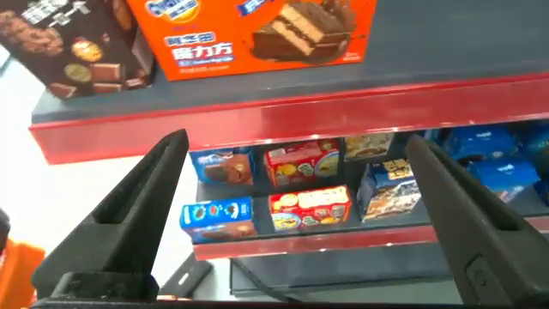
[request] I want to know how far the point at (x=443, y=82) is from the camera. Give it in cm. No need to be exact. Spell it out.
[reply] twenty-three centimetres
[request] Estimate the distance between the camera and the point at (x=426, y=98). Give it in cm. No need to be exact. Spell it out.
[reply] twenty-three centimetres
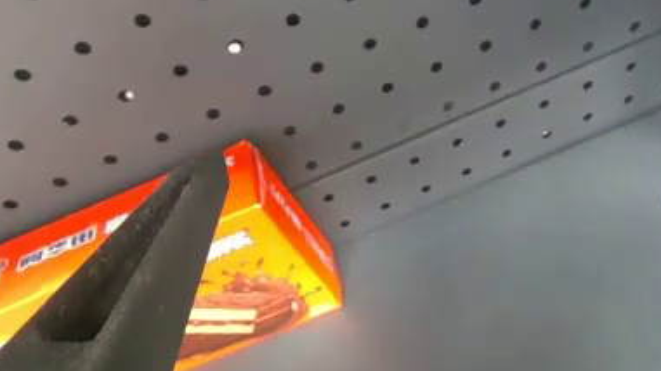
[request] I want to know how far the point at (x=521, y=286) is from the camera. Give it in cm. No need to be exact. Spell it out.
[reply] twenty-eight centimetres
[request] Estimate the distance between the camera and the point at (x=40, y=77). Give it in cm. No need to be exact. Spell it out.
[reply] twenty-three centimetres
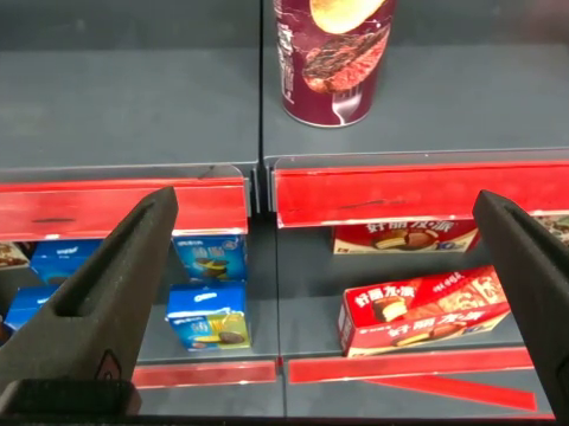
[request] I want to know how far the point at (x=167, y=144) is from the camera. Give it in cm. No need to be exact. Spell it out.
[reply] twenty-six centimetres
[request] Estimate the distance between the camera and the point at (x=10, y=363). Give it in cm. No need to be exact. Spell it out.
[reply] seven centimetres
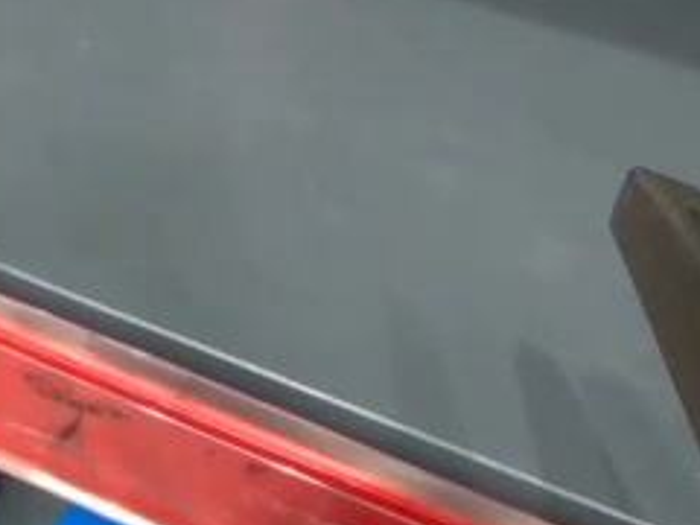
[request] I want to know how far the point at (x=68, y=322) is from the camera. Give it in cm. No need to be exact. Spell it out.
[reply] twenty centimetres
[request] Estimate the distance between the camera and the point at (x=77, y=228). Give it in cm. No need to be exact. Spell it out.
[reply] twenty-one centimetres
